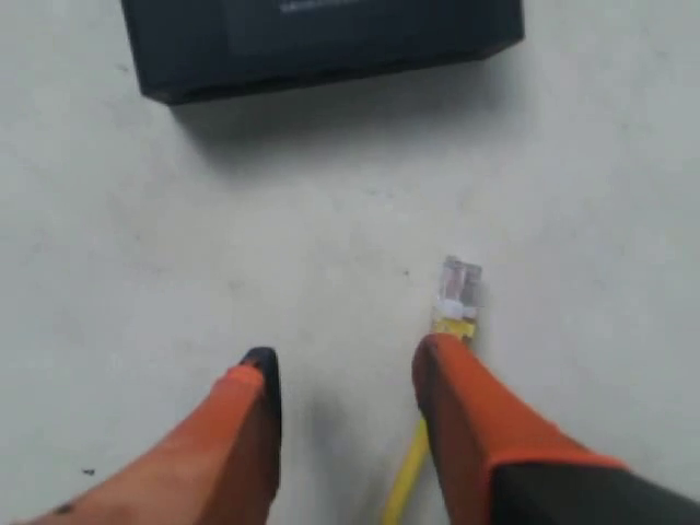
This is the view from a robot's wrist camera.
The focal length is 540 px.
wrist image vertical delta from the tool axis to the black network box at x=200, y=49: up by 0.072m
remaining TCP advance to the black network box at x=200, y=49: 0.021m
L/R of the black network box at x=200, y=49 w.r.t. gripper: left
